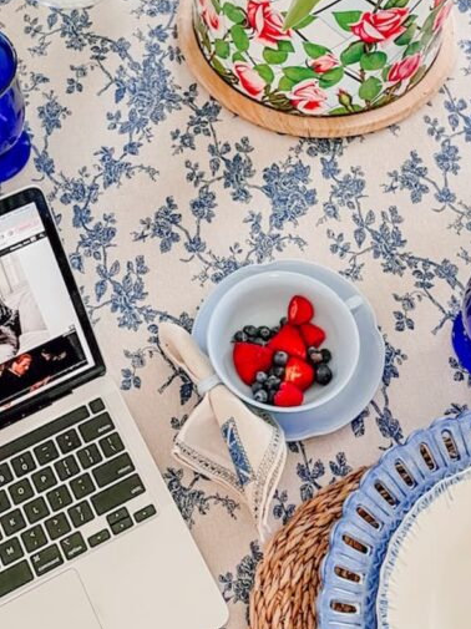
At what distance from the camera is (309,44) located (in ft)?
2.60

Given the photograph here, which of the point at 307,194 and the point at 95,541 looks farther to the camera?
the point at 307,194

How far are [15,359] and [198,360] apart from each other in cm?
14

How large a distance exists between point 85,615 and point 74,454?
12cm

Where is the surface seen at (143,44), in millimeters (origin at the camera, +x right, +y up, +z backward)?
(-94, 277, -978)

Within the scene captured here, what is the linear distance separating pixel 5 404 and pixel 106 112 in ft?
1.06

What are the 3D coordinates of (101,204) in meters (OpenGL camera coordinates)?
(-0.13, 0.10, -0.91)

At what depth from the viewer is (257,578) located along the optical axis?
0.74m

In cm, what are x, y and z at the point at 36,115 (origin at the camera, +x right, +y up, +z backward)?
(-20, 20, -94)

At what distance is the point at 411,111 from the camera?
95 centimetres

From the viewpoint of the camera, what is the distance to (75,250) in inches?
34.9

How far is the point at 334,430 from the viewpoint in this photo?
0.80 meters

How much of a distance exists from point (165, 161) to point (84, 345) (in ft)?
0.77

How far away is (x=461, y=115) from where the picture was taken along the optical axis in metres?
0.96

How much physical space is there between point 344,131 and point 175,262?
0.68ft

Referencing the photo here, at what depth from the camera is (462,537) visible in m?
0.72

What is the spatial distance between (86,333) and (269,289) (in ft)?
0.52

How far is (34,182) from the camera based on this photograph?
909 millimetres

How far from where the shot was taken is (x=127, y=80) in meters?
0.96

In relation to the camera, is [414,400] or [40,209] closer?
[40,209]

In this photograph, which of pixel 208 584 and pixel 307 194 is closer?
pixel 208 584
